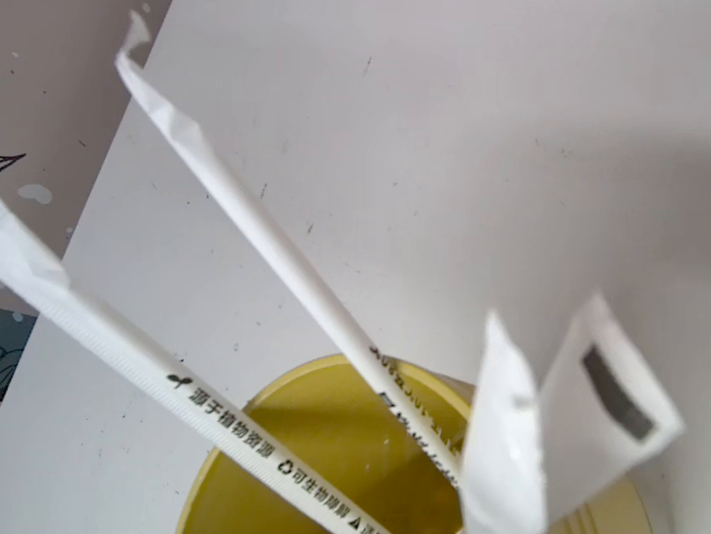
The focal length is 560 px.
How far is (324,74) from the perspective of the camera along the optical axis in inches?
17.69

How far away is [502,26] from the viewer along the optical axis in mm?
352

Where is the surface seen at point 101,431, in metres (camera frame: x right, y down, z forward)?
(-0.191, 0.123, 0.496)

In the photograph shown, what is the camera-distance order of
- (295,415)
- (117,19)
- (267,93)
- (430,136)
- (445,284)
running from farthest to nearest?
(117,19)
(267,93)
(430,136)
(445,284)
(295,415)

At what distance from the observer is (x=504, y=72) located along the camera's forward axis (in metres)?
0.34

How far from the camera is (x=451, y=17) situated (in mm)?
383

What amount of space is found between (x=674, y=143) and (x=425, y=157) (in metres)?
0.15

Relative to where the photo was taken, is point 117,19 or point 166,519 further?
point 117,19

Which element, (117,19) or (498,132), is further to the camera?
(117,19)

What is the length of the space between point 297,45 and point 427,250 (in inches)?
8.82

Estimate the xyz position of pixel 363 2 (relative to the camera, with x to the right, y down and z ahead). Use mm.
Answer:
(11, -184, 445)

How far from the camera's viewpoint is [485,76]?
35.0 centimetres

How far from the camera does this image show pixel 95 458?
0.49 meters

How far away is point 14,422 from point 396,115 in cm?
44.0

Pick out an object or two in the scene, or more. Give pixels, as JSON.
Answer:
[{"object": "gripped straw", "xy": [502, 468]}]

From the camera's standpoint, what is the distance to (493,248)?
0.31 metres

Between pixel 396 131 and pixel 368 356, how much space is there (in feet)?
0.90

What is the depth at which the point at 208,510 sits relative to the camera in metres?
0.17
